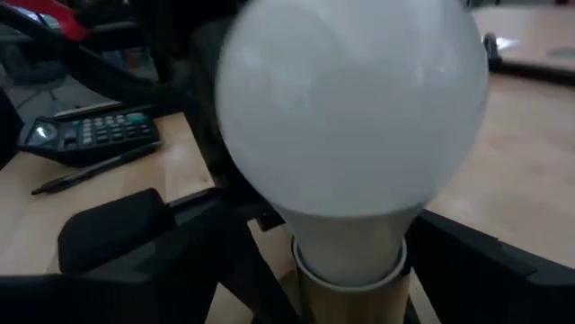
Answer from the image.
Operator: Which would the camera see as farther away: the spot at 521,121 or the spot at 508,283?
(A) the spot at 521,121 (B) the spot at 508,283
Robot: (A)
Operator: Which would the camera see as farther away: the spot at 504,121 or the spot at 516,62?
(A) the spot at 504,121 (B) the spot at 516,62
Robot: (B)
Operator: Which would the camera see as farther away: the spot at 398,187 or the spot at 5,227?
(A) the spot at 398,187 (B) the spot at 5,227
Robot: (B)
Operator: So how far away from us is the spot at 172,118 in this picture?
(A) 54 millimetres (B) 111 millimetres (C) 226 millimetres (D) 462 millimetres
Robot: (D)
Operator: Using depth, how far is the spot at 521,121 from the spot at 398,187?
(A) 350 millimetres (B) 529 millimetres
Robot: (A)
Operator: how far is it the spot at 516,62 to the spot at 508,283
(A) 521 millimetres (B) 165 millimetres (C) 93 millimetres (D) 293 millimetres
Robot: (A)
